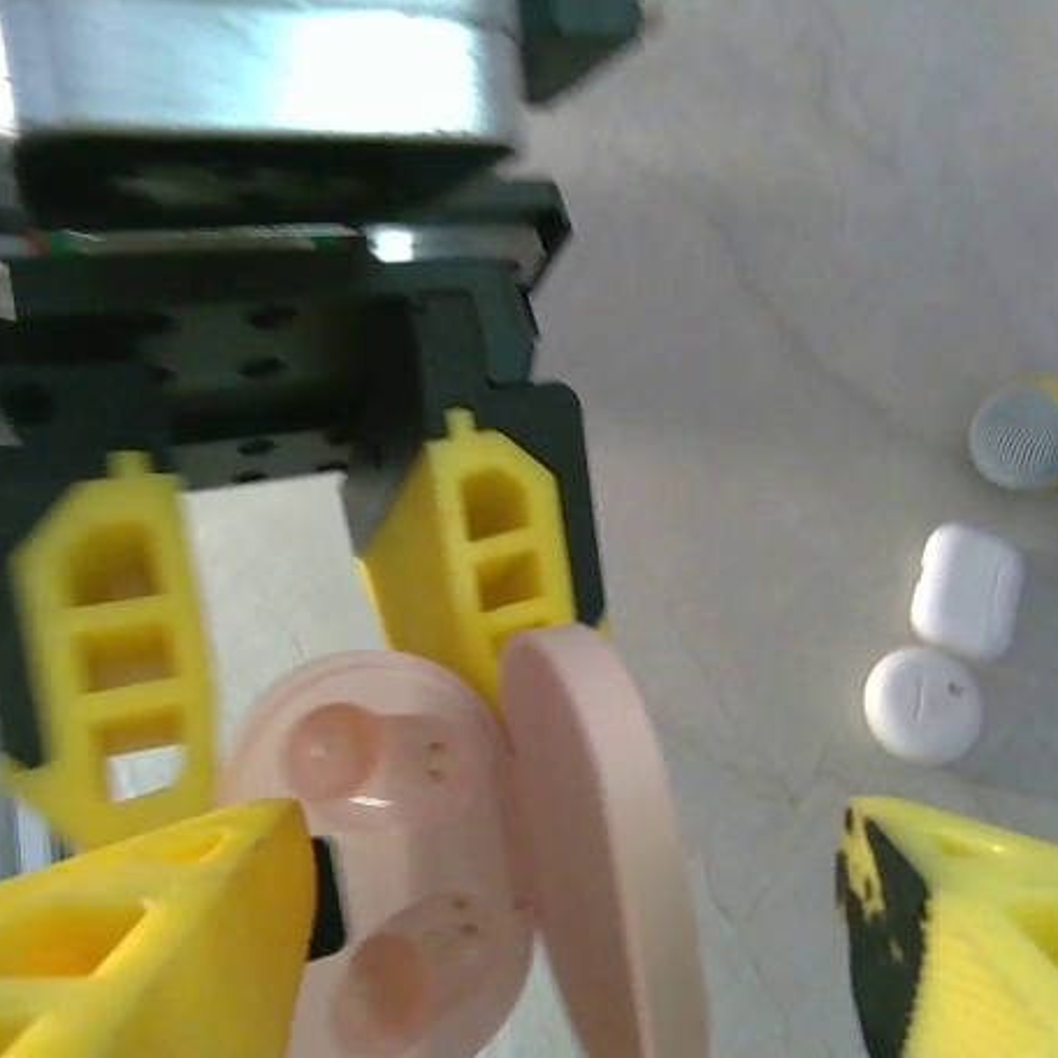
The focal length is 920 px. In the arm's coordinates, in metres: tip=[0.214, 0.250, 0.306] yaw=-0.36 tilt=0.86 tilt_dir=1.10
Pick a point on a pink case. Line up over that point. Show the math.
Pink case: at (481, 836)
Where the gripper would land: (561, 852)
Error right in the picture ≈ -0.008 m
Error up in the picture ≈ 0.004 m
Picture right, in the arm's axes = (cos(yaw), sin(yaw)) = (cos(-0.36), sin(-0.36)) = (0.936, -0.352)
Picture up, in the arm's axes = (-sin(yaw), cos(yaw)) = (0.352, 0.936)
Move = error right * picture right + error up * picture up = -0.008 * (0.936, -0.352) + 0.004 * (0.352, 0.936) = (-0.006, 0.007) m
Target = tip + move = (0.214, 0.250) + (-0.006, 0.007) = (0.208, 0.257) m
Distance to move = sqrt((-0.006)^2 + 0.007^2) = 0.009 m
Lined up already (within 0.02 m)? 0.009 < 0.02, so yes
